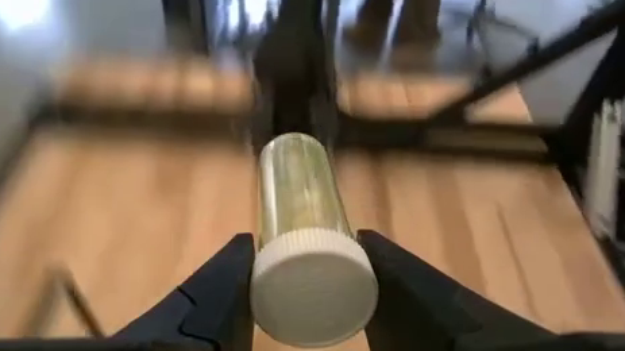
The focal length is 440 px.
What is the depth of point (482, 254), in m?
0.49
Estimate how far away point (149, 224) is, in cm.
51.3
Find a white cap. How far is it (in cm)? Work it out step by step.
Position in the image: (313, 276)
Edges: (314, 228), (314, 346)
Apparent size = 346 − 228 = 118 px
Actual size ≈ 2.4 cm
Depth = focal length × actual size ÷ apparent size = 440 × 2.4 ÷ 118 = 8.9 cm
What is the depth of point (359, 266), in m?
0.08
